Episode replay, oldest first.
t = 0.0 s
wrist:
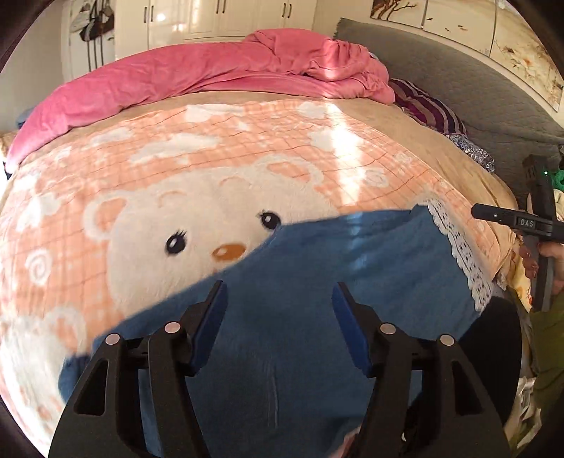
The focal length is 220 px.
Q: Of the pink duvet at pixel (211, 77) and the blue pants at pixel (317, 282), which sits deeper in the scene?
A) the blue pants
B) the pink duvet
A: B
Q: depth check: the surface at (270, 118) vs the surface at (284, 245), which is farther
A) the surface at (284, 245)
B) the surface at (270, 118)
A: B
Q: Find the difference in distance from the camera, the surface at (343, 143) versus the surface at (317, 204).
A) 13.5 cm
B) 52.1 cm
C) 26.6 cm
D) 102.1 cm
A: A
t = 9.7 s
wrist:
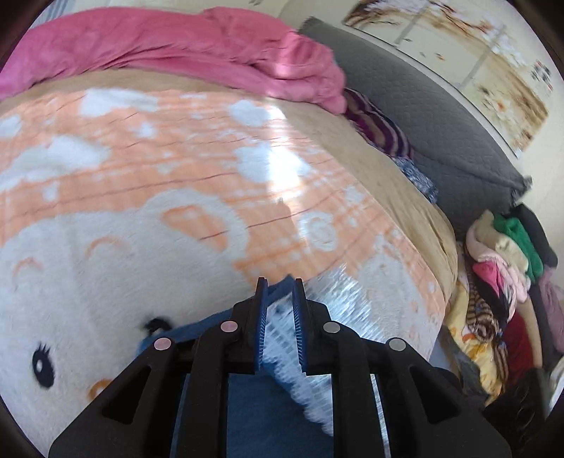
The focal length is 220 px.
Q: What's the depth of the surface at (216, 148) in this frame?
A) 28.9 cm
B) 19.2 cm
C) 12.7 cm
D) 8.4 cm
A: A
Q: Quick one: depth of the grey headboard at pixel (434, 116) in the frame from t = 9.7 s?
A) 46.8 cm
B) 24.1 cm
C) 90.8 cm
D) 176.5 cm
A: C
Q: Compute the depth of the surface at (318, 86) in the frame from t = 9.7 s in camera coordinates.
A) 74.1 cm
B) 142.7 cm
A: A
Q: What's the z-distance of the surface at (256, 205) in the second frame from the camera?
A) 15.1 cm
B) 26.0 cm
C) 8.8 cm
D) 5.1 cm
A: B
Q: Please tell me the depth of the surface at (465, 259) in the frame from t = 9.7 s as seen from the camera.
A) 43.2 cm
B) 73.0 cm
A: B
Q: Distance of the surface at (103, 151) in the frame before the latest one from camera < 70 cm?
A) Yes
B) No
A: A
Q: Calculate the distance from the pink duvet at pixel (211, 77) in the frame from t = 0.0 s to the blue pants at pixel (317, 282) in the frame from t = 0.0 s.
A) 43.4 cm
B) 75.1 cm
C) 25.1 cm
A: B
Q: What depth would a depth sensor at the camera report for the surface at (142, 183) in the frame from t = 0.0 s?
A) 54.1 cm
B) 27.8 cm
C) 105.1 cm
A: B
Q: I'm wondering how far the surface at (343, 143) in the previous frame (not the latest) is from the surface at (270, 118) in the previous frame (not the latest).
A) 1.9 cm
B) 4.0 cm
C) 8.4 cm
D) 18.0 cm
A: D
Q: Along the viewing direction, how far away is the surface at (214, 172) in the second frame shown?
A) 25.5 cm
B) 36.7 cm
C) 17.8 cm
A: A
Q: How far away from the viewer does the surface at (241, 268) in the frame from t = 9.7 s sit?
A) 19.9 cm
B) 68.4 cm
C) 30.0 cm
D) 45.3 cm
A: A
